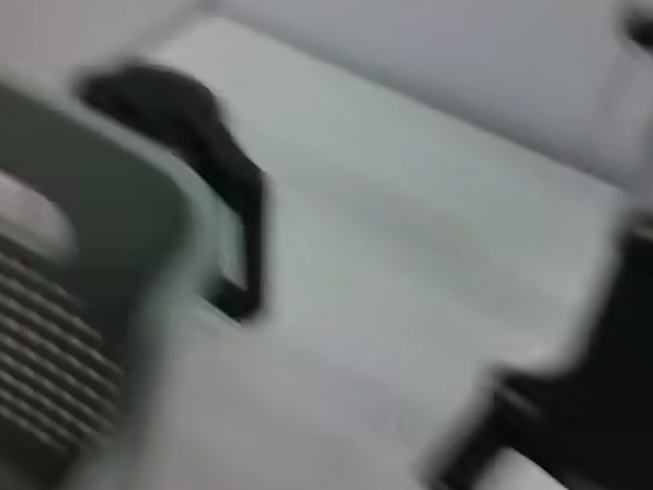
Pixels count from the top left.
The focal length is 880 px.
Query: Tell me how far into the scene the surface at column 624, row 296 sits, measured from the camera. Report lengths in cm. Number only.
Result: 34.9
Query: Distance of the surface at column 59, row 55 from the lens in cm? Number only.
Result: 67.3
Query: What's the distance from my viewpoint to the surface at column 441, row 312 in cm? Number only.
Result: 60.6
